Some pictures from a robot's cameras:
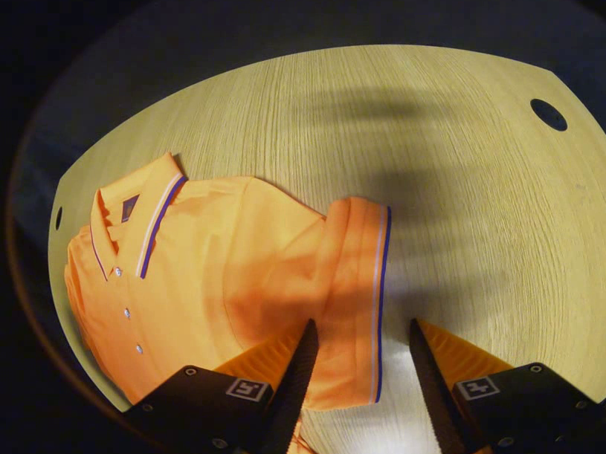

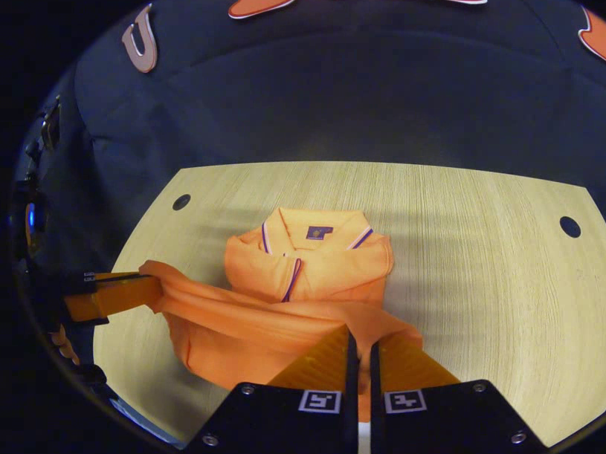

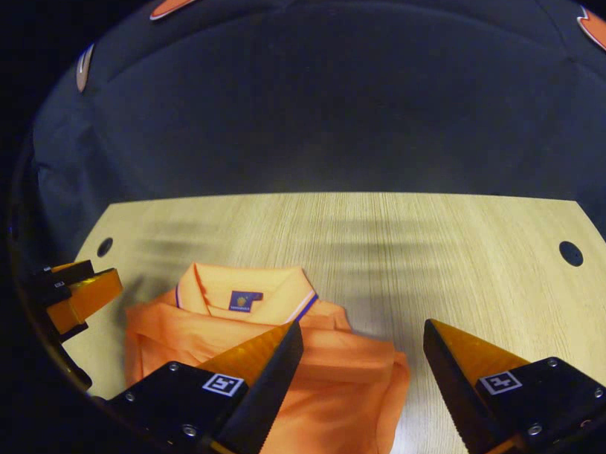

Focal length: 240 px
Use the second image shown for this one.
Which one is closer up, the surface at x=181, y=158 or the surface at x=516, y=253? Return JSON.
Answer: {"answer": "surface at x=516, y=253"}
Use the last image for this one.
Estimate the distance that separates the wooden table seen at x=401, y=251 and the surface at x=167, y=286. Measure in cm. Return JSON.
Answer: {"answer_cm": 31.9}
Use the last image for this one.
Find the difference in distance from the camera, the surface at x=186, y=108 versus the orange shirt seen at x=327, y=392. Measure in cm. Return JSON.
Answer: {"answer_cm": 10.0}
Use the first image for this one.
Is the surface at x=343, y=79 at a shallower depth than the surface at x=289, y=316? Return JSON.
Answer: {"answer": false}
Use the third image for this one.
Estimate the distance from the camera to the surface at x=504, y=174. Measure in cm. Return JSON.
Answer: {"answer_cm": 26.1}
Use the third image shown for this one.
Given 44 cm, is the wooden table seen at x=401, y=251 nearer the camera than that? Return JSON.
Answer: {"answer": true}
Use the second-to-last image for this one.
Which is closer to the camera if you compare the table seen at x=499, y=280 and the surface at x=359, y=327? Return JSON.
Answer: {"answer": "surface at x=359, y=327"}
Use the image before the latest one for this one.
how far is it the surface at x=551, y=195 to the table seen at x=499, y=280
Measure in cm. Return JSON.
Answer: {"answer_cm": 29.2}
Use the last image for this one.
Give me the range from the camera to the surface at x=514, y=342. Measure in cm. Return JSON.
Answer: {"answer_cm": 14.0}
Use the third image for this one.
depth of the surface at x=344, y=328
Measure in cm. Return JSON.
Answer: {"answer_cm": 20.9}
